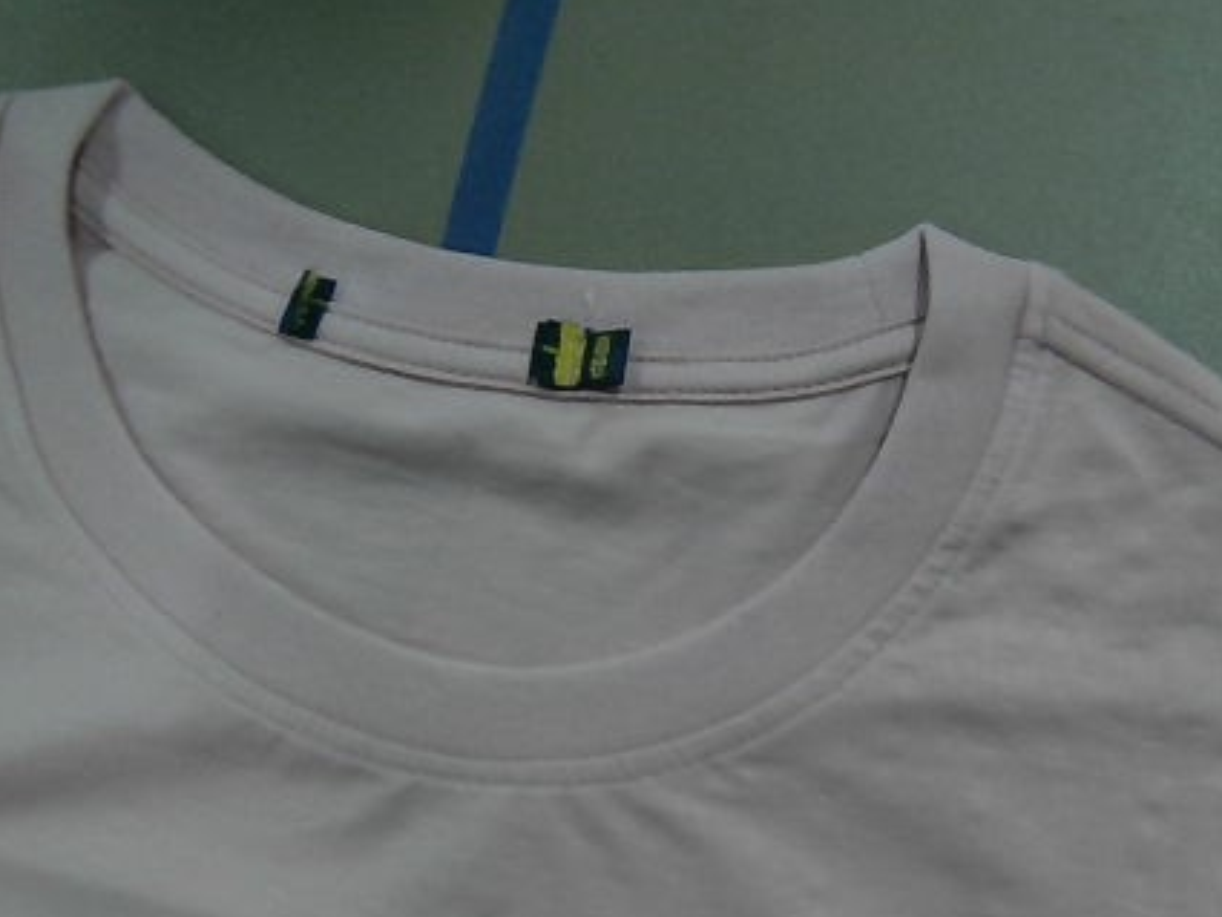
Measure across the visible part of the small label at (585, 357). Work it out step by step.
Actual span ≈ 1.7 cm
Edge pixels: (534, 351), (625, 363)
Apparent span = √((625 − 534)² + (363 − 351)²) = 92 px
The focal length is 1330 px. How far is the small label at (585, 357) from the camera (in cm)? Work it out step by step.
Distance from the camera = focal length × actual span ÷ apparent span = 1330 × 1.7 ÷ 92 = 24.6 cm
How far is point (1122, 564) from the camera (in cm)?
22.4
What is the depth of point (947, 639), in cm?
22.5
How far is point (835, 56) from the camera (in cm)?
24.4
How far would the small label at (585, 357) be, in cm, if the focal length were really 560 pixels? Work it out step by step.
Distance from the camera = focal length × actual span ÷ apparent span = 560 × 1.7 ÷ 92 = 10.3 cm
